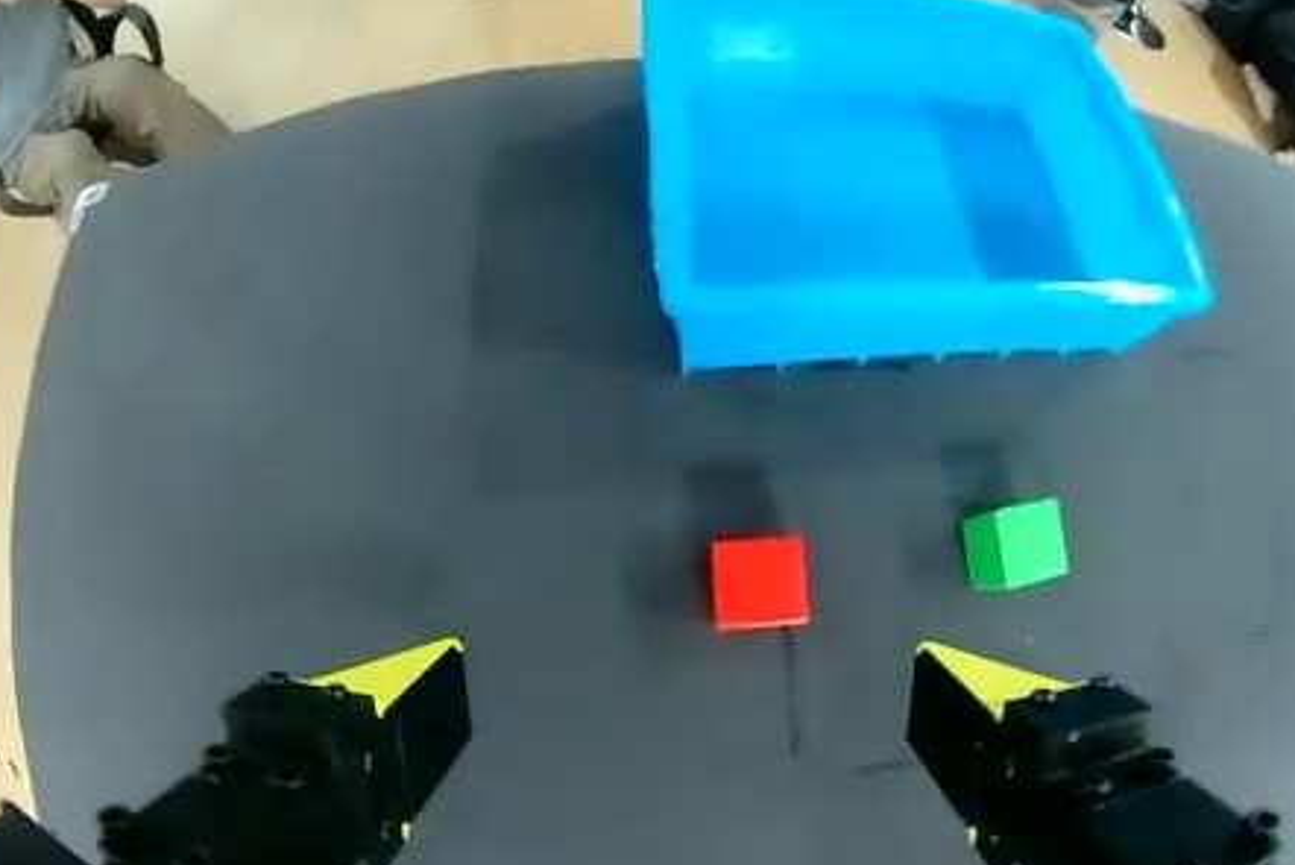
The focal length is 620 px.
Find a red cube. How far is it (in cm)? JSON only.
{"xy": [760, 576], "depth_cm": 19.6}
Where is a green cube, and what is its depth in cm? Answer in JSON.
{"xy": [1015, 543], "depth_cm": 19.9}
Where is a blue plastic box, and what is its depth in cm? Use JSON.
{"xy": [903, 171], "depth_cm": 26.8}
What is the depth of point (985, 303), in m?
0.180
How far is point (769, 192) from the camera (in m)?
0.261
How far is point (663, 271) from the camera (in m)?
0.177
